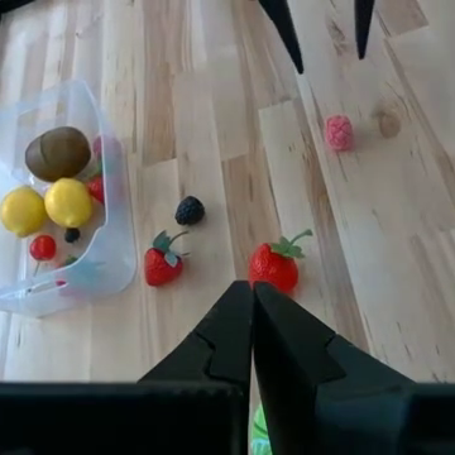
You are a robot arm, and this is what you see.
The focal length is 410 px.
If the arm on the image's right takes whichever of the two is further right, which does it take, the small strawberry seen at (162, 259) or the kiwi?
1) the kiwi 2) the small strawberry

2

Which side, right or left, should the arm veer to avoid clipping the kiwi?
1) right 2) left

1

